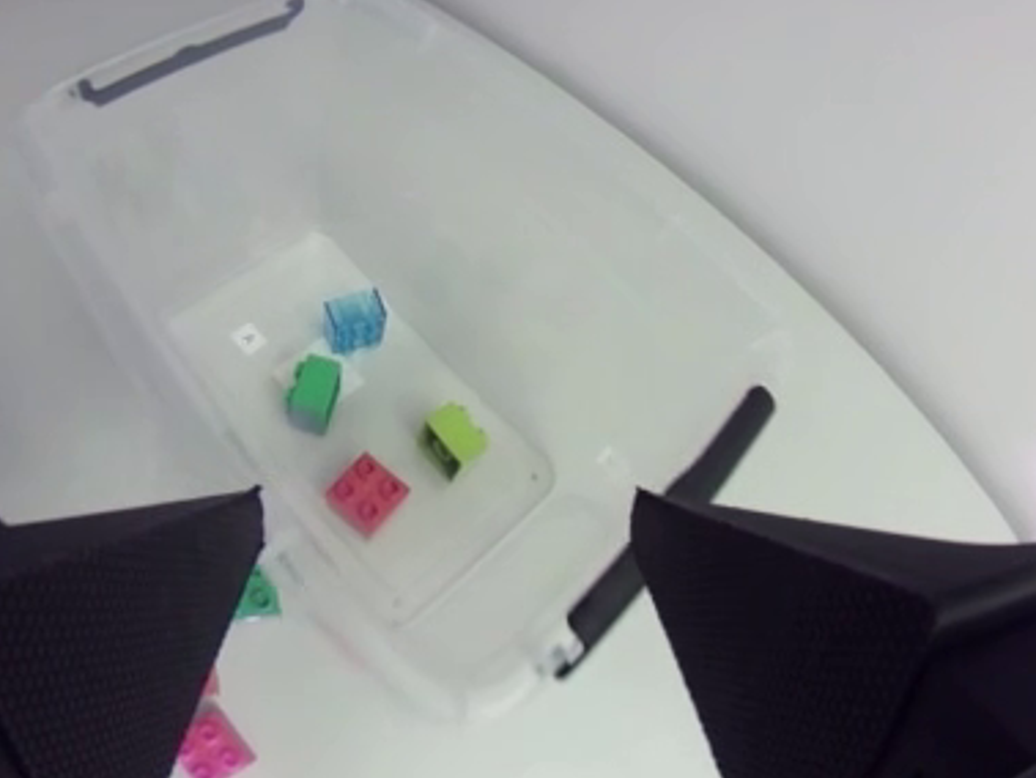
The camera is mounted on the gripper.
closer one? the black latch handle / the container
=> That would be the black latch handle.
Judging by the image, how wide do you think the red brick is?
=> 33 millimetres or so.
